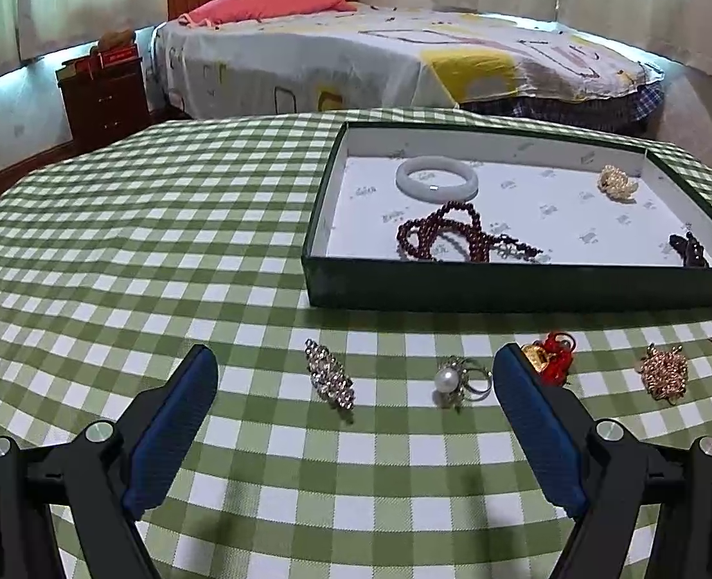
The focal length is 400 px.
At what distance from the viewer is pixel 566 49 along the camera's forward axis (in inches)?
37.39

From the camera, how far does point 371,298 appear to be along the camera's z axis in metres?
0.207

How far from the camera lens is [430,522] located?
0.129 m

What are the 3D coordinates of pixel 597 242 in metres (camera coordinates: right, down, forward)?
(0.181, -0.031, 0.256)

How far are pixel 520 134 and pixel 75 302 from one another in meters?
0.398

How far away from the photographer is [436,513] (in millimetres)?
131

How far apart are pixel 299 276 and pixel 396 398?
0.325ft

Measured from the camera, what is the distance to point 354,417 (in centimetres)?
16.6

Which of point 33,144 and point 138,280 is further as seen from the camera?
point 33,144

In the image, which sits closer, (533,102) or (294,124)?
(294,124)

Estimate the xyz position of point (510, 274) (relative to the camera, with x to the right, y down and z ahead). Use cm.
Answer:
(7.7, -0.6, 18.7)

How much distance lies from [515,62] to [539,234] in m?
0.512

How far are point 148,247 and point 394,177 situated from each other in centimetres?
20.9

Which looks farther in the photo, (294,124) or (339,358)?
(294,124)

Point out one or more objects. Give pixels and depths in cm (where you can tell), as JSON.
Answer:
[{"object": "pearl ring", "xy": [458, 381]}, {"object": "bed", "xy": [389, 55], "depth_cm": 53.3}, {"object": "crystal brooch", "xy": [329, 383], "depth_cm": 17.2}]

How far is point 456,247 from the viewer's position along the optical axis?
0.253m

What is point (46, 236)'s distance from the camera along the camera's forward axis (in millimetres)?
273

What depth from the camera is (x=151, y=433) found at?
0.244 feet
